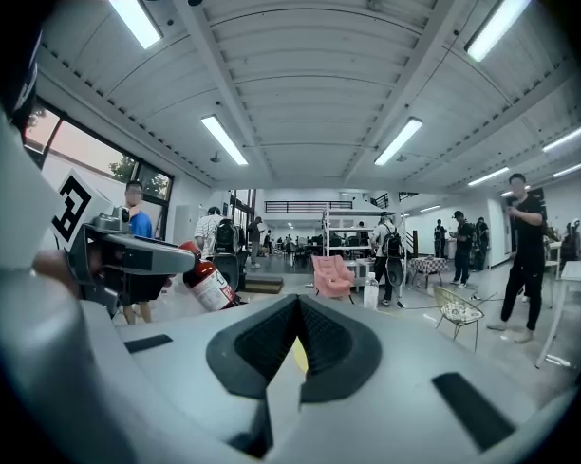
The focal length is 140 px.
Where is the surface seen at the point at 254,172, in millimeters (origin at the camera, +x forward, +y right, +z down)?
(3641, -971, -1610)

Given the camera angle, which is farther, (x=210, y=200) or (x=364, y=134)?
(x=210, y=200)

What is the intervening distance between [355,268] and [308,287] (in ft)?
4.10

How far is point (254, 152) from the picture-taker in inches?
97.05

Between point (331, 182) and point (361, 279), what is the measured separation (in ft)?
8.77

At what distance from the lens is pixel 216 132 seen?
1.58 meters

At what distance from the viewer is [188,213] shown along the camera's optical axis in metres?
2.77

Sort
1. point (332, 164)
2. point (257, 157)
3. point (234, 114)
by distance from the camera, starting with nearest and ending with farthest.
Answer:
point (234, 114), point (257, 157), point (332, 164)

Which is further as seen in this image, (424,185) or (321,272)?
(424,185)

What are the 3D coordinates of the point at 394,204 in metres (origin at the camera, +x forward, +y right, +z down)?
(3.521, 2.989, -0.777)

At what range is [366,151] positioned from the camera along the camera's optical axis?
218.8 cm

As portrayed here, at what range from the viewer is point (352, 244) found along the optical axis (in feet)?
10.48

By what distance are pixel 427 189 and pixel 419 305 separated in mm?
3567

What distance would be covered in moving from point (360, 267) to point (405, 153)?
2.69m

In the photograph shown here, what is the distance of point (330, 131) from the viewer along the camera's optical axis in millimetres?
2016

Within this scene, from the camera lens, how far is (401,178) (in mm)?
3393

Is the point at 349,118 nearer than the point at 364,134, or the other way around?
the point at 349,118

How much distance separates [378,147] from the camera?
2.25m

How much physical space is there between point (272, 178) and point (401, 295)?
4134mm

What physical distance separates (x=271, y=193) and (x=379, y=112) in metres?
4.61

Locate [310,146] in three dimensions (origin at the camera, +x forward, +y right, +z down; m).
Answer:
(2.487, 0.385, -1.648)

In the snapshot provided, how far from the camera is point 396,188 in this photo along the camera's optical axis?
350.7 centimetres

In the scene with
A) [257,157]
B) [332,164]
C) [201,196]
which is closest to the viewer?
[257,157]
